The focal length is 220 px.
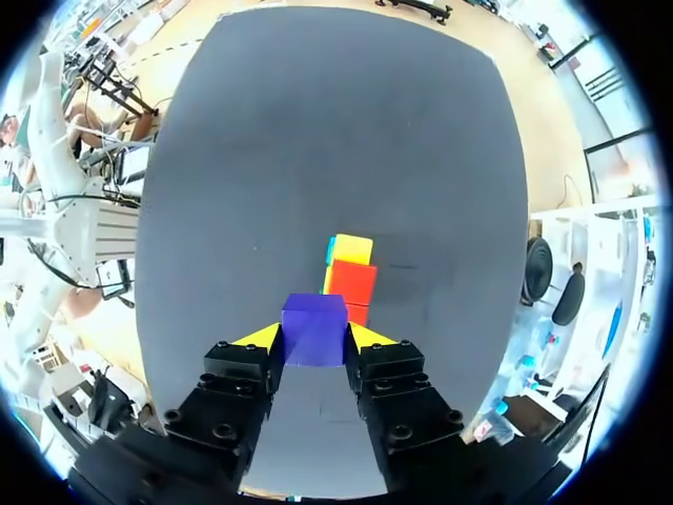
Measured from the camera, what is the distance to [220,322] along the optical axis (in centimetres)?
27.6

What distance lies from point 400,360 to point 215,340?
0.965 feet

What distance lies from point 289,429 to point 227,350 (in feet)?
1.12

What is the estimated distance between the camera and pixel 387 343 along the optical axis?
0.262 feet

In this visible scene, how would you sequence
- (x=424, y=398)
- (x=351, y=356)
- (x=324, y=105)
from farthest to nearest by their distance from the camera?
(x=324, y=105) > (x=351, y=356) > (x=424, y=398)

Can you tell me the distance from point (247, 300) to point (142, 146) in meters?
0.87

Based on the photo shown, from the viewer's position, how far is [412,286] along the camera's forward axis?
10.78 inches

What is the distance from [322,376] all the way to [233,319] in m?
0.15

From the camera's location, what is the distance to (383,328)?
0.28 metres

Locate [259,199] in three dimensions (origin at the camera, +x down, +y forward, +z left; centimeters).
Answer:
(-5.9, 27.5, 8.1)

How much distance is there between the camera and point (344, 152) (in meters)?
0.27

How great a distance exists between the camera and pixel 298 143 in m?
0.27

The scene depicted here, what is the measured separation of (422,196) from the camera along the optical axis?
0.27m

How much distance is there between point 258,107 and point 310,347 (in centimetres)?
32.0

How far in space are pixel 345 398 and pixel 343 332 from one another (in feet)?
0.88

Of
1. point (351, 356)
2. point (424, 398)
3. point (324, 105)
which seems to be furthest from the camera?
point (324, 105)

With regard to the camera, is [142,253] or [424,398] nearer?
[424,398]

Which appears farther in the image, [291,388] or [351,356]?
[291,388]

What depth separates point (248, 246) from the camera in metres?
0.28

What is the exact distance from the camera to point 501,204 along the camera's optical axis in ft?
0.89

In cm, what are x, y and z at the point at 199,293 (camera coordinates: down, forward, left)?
(6.8, 27.6, 17.4)

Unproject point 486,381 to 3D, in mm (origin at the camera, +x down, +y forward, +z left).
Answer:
(257, 273, -308)

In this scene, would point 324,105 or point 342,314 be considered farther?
point 324,105
